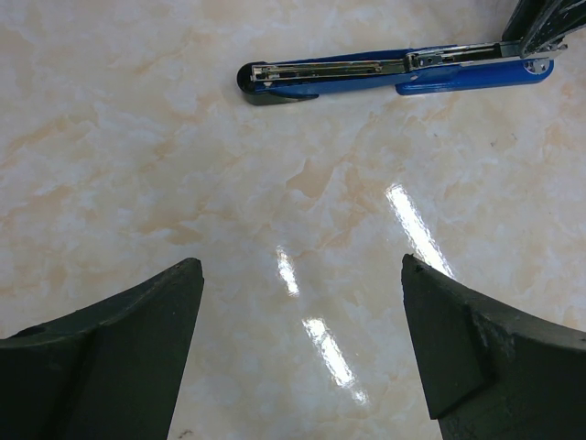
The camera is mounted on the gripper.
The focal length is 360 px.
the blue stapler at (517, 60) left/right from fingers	18.8 centimetres to the right
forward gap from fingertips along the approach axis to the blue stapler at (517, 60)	22.5 centimetres
